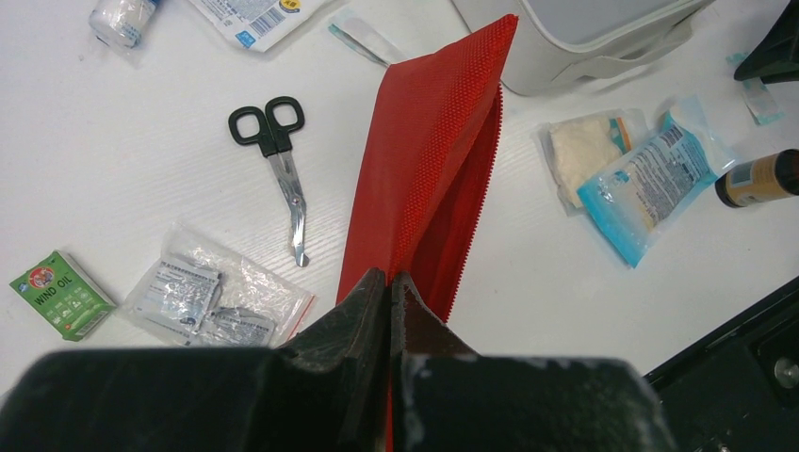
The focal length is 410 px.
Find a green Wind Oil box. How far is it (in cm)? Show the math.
Pixel: (61, 294)
Edges: (35, 266), (95, 327)
Size in pixels = √((95 - 35)² + (327 - 266)²) = 86 px
Actual size ≈ 5.8 cm
Depth = focal length × actual size / size in pixels = 410 × 5.8 / 86 = 27.7 cm
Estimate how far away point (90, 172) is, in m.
0.317
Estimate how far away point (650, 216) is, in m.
0.395
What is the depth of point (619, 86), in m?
0.425
